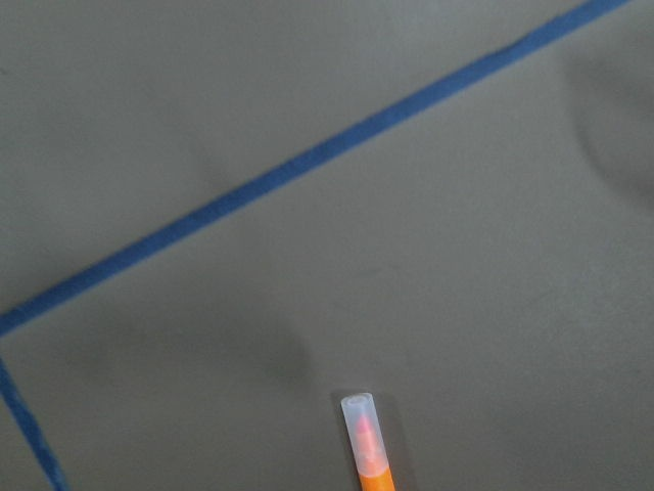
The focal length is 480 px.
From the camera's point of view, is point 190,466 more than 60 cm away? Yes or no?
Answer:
no
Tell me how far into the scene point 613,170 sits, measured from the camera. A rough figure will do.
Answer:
23 cm
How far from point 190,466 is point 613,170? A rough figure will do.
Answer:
26 cm
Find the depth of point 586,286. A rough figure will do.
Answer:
24 cm
